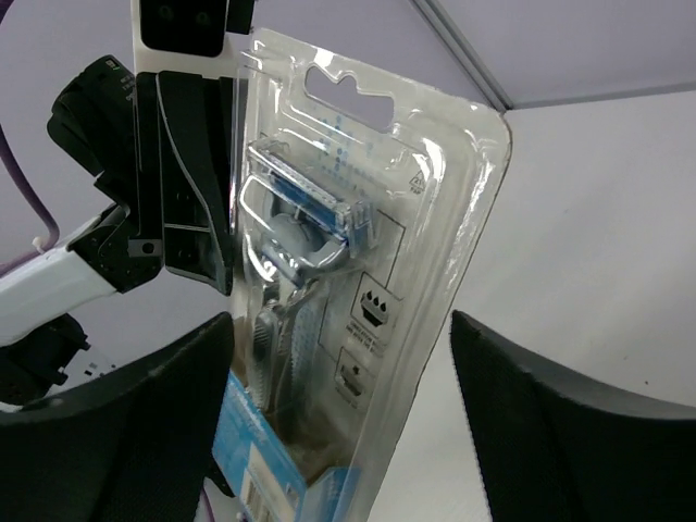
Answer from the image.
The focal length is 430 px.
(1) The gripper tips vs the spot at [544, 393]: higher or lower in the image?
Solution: In the image, the gripper tips appear higher than the spot at [544, 393].
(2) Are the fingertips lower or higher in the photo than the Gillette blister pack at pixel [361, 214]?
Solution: The fingertips are lower in the photo.
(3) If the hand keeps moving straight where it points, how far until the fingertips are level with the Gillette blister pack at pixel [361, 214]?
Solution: I'd say 1.0cm.
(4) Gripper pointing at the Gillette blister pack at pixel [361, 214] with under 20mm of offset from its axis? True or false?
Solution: false
